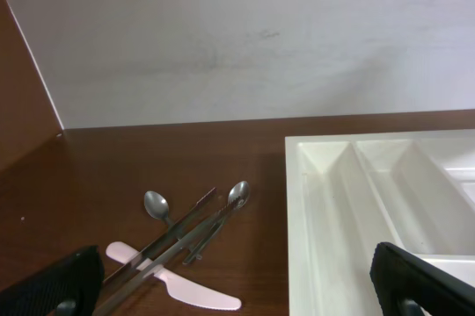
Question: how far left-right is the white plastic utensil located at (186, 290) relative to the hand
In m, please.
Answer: 0.050 left

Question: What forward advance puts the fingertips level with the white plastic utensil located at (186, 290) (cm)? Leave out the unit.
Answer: 11.8

